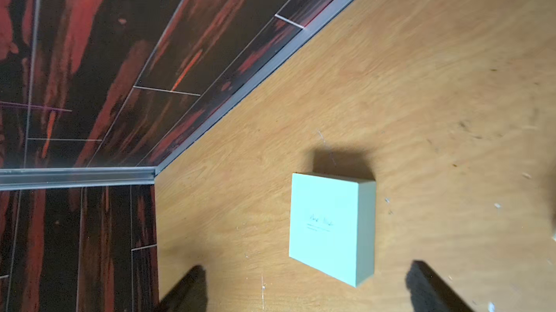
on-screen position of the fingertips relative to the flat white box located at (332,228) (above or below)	below
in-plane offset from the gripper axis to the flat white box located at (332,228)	28 mm to the right, then 116 mm down
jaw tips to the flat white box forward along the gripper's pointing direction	135 mm
